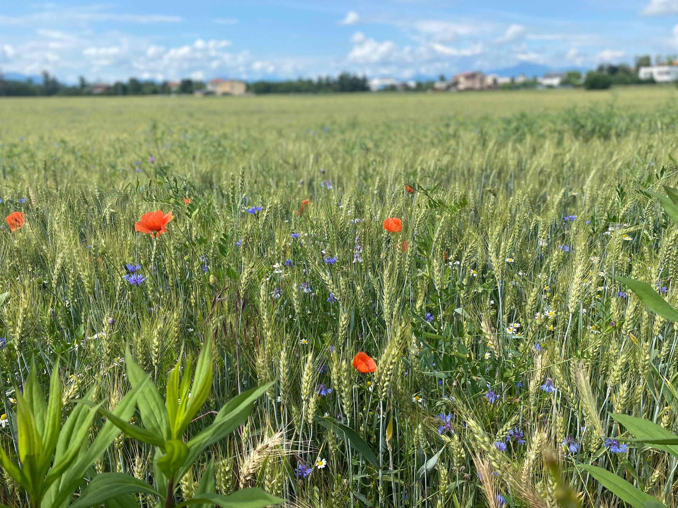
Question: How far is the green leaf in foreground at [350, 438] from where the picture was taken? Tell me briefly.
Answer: About 704 millimeters.

